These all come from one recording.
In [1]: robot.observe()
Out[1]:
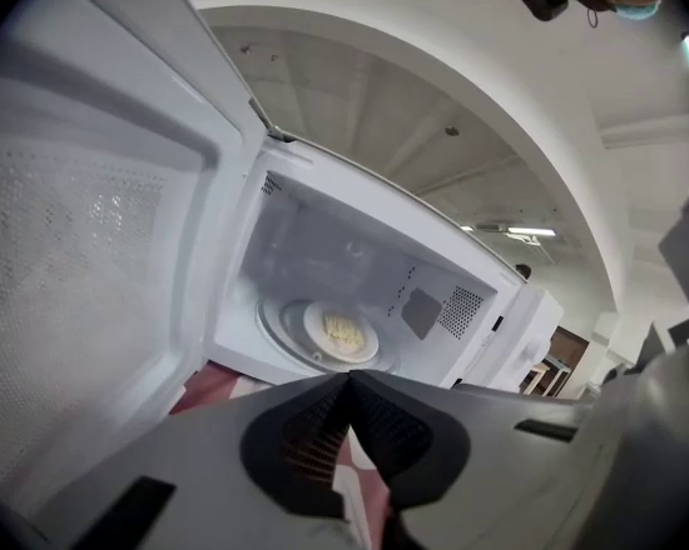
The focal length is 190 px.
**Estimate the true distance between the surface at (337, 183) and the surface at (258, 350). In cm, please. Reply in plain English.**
The surface at (337, 183) and the surface at (258, 350) sit about 18.5 cm from each other.

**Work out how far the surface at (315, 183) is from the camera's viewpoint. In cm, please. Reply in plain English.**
The range from the camera to the surface at (315, 183) is 15.1 cm.

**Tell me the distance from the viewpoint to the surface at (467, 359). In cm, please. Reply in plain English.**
The surface at (467, 359) appears at a camera distance of 21.4 cm.

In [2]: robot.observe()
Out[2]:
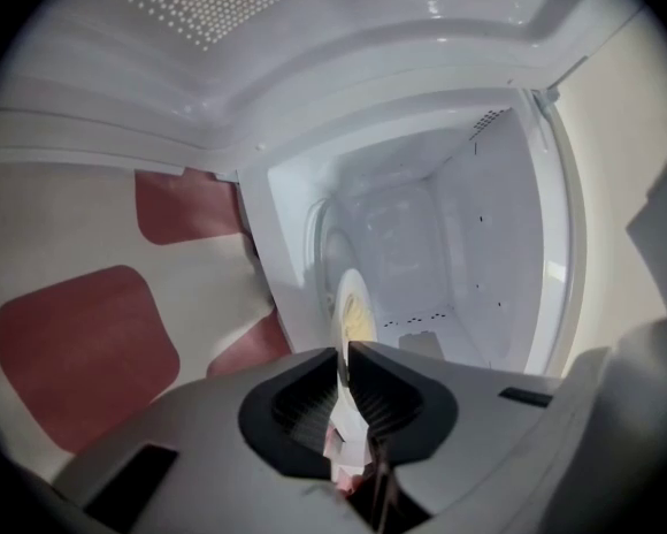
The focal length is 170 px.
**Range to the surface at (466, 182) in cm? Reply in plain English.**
The estimated depth of the surface at (466, 182) from the camera is 19.1 cm.

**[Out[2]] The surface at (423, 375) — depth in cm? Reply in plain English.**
The camera is separated from the surface at (423, 375) by 6.3 cm.

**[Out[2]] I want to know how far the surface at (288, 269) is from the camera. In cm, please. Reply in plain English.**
Seen from the camera, the surface at (288, 269) lies at a depth of 12.1 cm.

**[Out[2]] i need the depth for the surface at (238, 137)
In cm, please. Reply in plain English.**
Seen from the camera, the surface at (238, 137) lies at a depth of 7.2 cm.

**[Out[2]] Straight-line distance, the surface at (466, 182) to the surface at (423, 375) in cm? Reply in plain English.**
A straight line from the surface at (466, 182) to the surface at (423, 375) would be 25.4 cm long.

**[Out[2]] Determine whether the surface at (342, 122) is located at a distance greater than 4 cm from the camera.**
Yes.

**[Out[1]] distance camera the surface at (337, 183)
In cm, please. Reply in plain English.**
The distance from the camera to the surface at (337, 183) is 15.4 cm.

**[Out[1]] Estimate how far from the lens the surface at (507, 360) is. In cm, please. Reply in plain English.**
The distance between the camera and the surface at (507, 360) comes out to 18.7 cm.

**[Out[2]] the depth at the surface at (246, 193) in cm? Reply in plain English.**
The depth of the surface at (246, 193) is 10.8 cm.

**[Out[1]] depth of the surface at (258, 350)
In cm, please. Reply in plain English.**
Looking through the camera, the surface at (258, 350) is about 18.4 cm away.

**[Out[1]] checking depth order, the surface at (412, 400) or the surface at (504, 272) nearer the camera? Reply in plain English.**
The surface at (412, 400) and the surface at (504, 272) differ in depth, and the closer of them is the surface at (412, 400).

